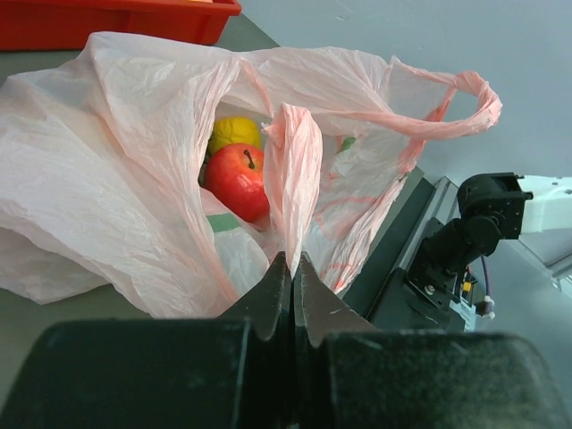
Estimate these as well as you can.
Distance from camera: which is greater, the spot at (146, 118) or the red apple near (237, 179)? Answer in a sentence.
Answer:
Between the spot at (146, 118) and the red apple near (237, 179), the greater distance from the camera belongs to the red apple near (237, 179).
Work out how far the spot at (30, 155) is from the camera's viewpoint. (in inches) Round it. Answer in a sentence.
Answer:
The camera's distance to the spot at (30, 155) comes out to 7 inches.
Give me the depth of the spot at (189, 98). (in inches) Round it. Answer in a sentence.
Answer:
The distance between the lens and the spot at (189, 98) is 9 inches.
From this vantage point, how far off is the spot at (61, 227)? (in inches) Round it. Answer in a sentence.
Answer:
Measured from the camera, the spot at (61, 227) is 7 inches away.
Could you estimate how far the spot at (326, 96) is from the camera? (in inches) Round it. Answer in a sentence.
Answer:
The z-distance from the camera to the spot at (326, 96) is 11 inches.
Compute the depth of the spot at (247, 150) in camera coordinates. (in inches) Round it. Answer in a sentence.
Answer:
Along the camera's viewing axis, the spot at (247, 150) is 13 inches out.
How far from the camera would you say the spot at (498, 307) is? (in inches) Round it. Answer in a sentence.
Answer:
The camera sees the spot at (498, 307) at a depth of 21 inches.
